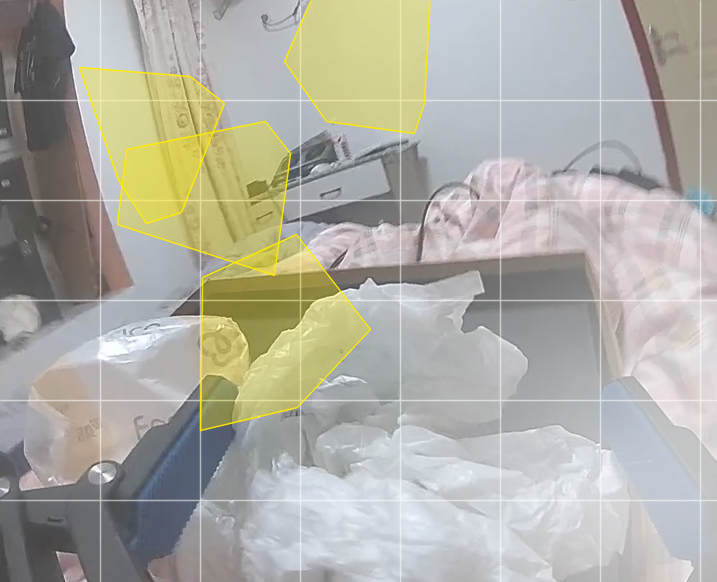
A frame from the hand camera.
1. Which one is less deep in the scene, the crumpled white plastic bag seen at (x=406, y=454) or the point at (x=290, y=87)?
the crumpled white plastic bag seen at (x=406, y=454)
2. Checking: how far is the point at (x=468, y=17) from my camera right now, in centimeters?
176.5 cm
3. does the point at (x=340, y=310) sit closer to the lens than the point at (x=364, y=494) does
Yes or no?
no
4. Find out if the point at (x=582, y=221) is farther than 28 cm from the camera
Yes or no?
yes
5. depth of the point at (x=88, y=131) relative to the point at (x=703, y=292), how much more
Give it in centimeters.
125.7 cm
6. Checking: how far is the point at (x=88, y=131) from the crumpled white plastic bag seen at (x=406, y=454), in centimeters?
196.5 cm
